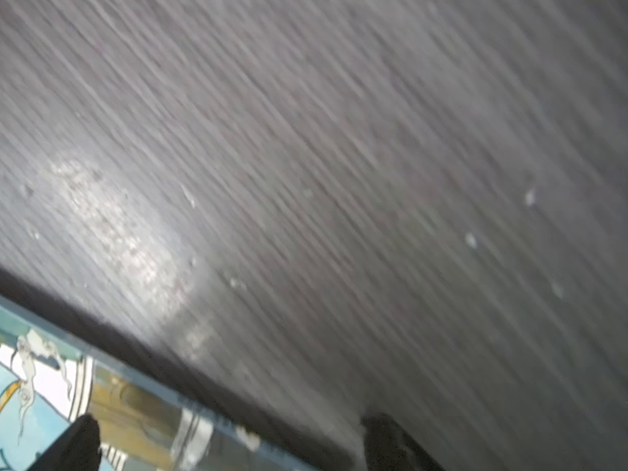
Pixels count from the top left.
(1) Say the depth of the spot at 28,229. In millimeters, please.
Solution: 90 millimeters.
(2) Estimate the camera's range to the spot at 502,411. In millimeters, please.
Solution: 95 millimeters.
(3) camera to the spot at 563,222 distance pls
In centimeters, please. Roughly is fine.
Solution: 9 centimeters.
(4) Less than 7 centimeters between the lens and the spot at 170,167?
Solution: No.
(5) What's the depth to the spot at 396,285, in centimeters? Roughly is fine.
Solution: 9 centimeters.
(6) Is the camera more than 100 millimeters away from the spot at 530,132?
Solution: No.
